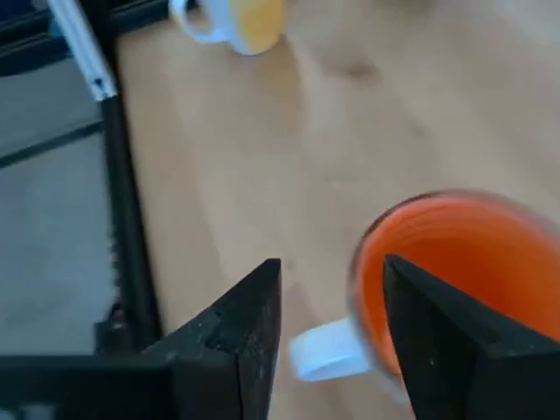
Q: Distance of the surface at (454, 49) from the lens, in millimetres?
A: 347 mm
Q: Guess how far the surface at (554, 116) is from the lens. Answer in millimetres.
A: 290 mm
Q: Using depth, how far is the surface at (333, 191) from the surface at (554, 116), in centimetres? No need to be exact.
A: 19 cm
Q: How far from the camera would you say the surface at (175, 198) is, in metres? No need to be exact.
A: 0.31 m
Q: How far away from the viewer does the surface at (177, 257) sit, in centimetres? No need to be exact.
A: 29 cm
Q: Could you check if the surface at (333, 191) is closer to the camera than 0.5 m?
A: Yes
